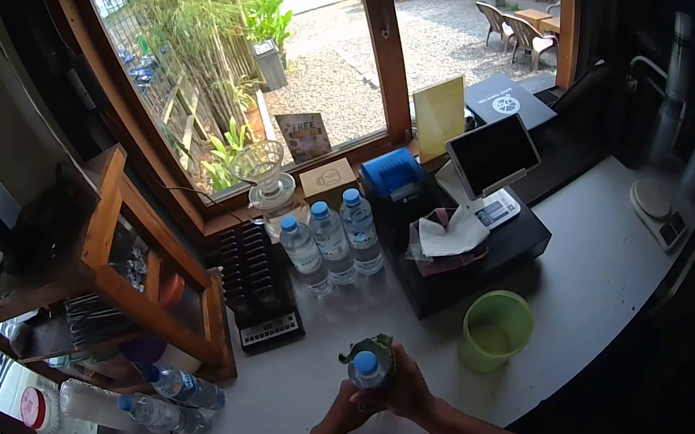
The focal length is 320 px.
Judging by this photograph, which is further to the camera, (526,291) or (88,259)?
(526,291)

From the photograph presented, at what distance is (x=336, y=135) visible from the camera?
3.081 m

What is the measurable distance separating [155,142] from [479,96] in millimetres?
1037

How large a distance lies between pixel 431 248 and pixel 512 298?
178 mm

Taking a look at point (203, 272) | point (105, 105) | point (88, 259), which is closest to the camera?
point (88, 259)

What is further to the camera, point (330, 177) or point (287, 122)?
point (287, 122)

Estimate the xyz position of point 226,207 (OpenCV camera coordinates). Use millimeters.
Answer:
(-324, -22, 813)

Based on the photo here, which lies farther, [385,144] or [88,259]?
[385,144]

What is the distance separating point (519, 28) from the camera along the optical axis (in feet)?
9.323

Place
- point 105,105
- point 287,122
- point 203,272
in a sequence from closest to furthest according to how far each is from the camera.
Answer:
1. point 105,105
2. point 203,272
3. point 287,122

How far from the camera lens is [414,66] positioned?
3757mm

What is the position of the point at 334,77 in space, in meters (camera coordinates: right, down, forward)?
(-0.161, -1.893, 4.034)

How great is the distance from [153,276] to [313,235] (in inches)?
13.17

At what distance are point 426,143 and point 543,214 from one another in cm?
37.0

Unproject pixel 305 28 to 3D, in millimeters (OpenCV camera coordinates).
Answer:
(-909, -4275, 6303)

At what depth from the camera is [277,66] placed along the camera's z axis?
3.829 meters

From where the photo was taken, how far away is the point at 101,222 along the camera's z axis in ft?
1.203

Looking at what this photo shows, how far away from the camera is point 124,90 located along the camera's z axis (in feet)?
1.811

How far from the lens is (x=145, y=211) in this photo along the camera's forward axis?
1.819ft

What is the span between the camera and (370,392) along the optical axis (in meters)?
0.383

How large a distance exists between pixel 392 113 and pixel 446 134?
177 millimetres

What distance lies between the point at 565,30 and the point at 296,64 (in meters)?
4.562

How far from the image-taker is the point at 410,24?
485.6 centimetres
